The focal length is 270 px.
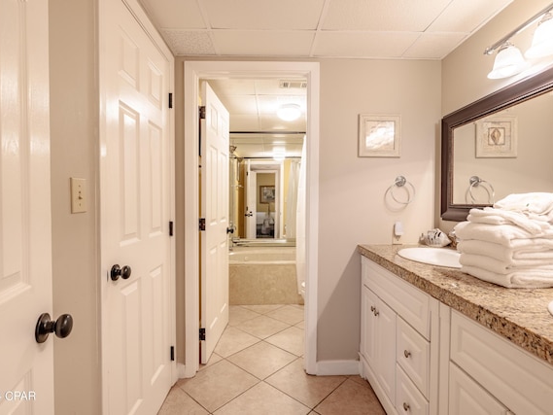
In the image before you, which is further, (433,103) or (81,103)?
(433,103)

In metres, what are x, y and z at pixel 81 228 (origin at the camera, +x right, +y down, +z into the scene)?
(-0.68, 0.07, 0.93)

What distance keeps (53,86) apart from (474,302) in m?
1.43

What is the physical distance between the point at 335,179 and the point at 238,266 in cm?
174

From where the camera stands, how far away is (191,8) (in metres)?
1.38

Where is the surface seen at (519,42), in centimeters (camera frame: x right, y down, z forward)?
(121, -82, 132)

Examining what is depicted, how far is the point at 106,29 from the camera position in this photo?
1.05 meters

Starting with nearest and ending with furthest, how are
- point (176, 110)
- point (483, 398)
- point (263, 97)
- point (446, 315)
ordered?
point (483, 398) < point (446, 315) < point (176, 110) < point (263, 97)

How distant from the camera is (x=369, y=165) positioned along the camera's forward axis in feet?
6.13

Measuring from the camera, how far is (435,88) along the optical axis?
6.14 feet

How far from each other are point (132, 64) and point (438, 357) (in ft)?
5.96

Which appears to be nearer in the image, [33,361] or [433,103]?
[33,361]

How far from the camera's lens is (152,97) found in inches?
57.4

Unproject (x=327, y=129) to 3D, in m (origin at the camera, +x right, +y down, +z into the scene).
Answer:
(0.35, -0.54, 1.85)

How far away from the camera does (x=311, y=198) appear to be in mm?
1832

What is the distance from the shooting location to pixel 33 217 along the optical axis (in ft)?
2.05

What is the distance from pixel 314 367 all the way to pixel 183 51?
2322 millimetres

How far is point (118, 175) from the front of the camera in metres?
1.13

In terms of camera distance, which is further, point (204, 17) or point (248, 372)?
point (248, 372)

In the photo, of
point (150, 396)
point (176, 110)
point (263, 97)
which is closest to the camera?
point (150, 396)

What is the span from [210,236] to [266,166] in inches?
97.0

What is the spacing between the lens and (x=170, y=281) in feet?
5.63

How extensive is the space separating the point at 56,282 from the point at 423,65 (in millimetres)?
2346
